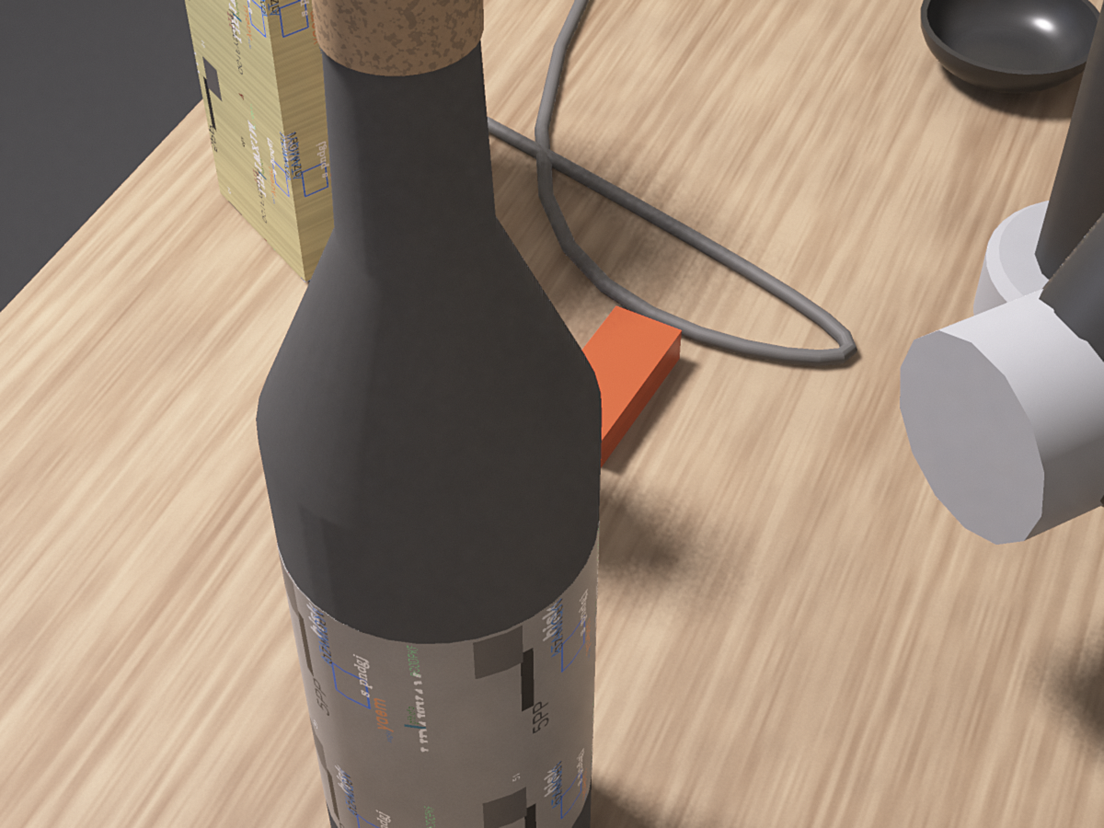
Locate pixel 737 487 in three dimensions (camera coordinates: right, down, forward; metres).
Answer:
(0.066, 0.026, 0.603)

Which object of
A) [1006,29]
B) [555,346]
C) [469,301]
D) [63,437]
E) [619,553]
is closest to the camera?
[469,301]

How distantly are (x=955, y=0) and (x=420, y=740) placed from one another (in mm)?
518

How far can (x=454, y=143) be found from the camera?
0.307m

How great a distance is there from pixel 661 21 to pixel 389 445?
1.667 ft

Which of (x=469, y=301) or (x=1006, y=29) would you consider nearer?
(x=469, y=301)

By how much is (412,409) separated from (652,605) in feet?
0.813

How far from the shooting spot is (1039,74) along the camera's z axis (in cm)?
73.3

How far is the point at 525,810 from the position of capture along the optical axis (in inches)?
17.18

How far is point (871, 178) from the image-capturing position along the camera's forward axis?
0.722 meters

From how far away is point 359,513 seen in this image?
348mm

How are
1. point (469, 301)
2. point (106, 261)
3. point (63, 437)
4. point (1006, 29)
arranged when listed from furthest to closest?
point (1006, 29), point (106, 261), point (63, 437), point (469, 301)

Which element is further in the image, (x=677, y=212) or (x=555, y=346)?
(x=677, y=212)

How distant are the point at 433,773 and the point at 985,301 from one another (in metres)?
0.325

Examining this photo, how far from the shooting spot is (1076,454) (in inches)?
17.66

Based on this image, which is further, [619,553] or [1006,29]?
[1006,29]

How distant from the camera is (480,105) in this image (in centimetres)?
31.0

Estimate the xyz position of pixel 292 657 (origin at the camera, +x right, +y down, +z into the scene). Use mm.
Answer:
(-85, 79, 553)

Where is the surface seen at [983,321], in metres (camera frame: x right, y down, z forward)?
(0.118, -0.025, 0.466)

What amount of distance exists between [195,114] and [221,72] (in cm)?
11.0

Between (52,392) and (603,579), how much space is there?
0.731 ft

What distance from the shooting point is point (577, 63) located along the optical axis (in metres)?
0.779

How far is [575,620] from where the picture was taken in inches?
15.65
